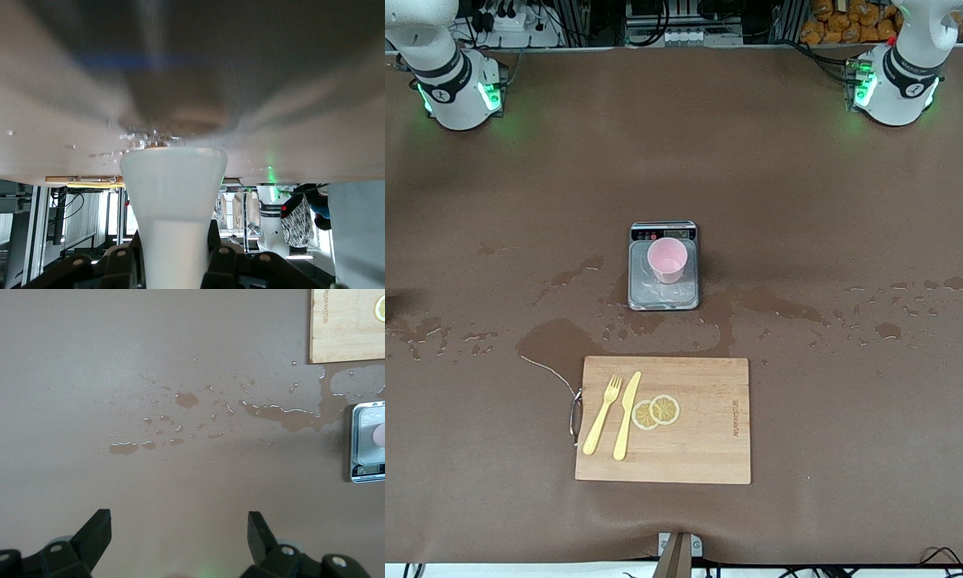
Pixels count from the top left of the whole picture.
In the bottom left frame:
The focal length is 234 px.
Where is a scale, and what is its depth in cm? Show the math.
Pixel: (367, 442)
Opposite edges: (366, 402), (366, 482)
Size in pixels = 482 - 402 = 80 px
Physical size ≈ 20.2 cm
Distance from the camera = focal length · physical size / size in pixels = 234 · 20.2 / 80 = 59.1 cm
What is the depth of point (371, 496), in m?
0.62
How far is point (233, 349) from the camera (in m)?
0.54
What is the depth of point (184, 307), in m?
0.52
